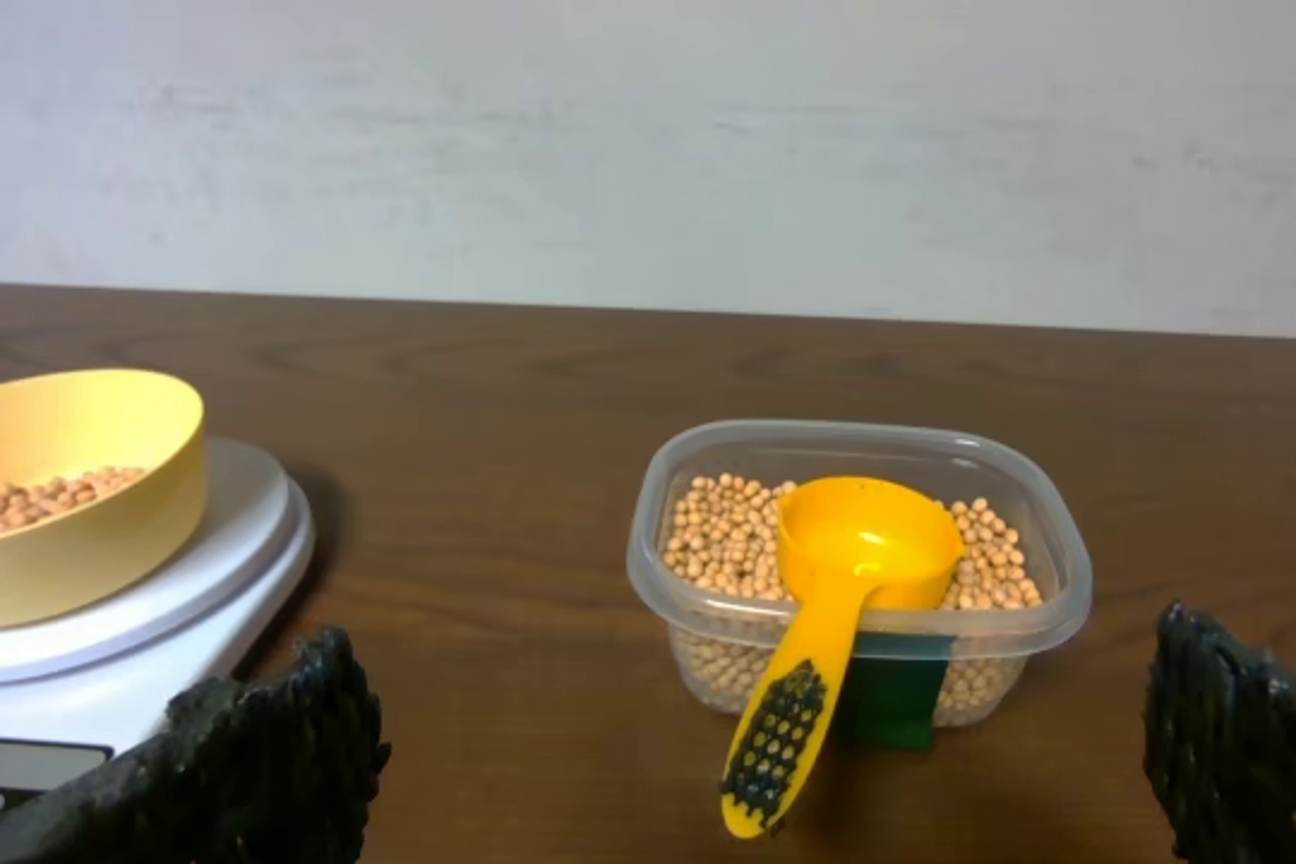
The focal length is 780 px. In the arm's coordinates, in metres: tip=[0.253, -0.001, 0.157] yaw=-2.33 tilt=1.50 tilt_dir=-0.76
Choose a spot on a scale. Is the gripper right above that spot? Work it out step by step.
Scale: at (176, 589)
Spot straight below the gripper: below the image
Offset right in the image ≈ -0.210 m
Offset up in the image ≈ 0.156 m
Image right, in the arm's axes = (cos(yaw), sin(yaw)) = (cos(-2.33), sin(-2.33)) = (-0.688, -0.725)
Image up, in the arm's axes = (-sin(yaw), cos(yaw)) = (0.725, -0.688)
Move = offset right × image right + offset up × image up = -0.210 × (-0.688, -0.725) + 0.156 × (0.725, -0.688) = (0.258, 0.045) m
Target = tip + move = (0.253, -0.001) + (0.258, 0.045) = (0.511, 0.044) m
Distance to move = √(0.258² + 0.045²) = 0.262 m
Lined up (within 0.02 m)? 0.262 ≥ 0.02, so no
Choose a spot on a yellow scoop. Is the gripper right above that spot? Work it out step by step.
Yellow scoop: at (826, 622)
Spot straight below the gripper: below the image
Offset right in the image ≈ 0.027 m
Offset up in the image ≈ 0.110 m
Image right, in the arm's axes = (cos(yaw), sin(yaw)) = (cos(-2.33), sin(-2.33)) = (-0.688, -0.725)
Image up, in the arm's axes = (-sin(yaw), cos(yaw)) = (0.725, -0.688)
Move = offset right × image right + offset up × image up = 0.027 × (-0.688, -0.725) + 0.110 × (0.725, -0.688) = (0.061, -0.095) m
Target = tip + move = (0.253, -0.001) + (0.061, -0.095) = (0.314, -0.096) m
Distance to move = √(0.061² + (-0.095)²) = 0.113 m
Lined up (within 0.02 m)? 0.113 ≥ 0.02, so no
